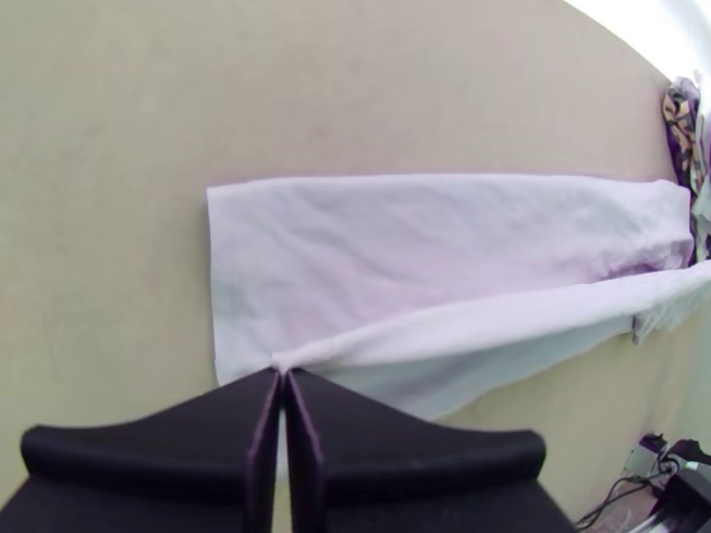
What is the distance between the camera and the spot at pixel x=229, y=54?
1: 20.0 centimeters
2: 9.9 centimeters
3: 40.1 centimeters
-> 1: 20.0 centimeters
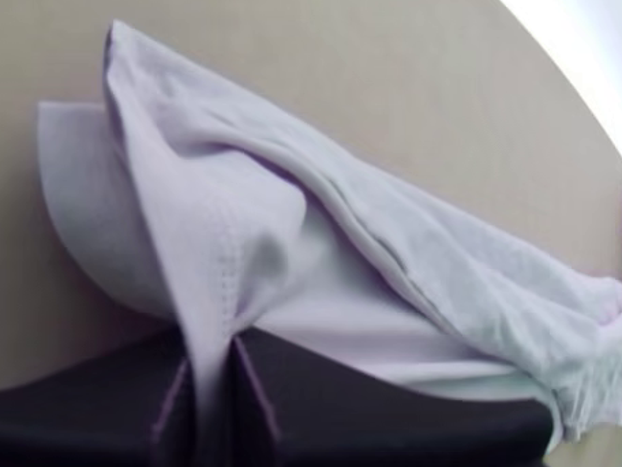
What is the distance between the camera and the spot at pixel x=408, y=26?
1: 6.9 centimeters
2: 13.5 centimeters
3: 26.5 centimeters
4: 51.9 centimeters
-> 3: 26.5 centimeters
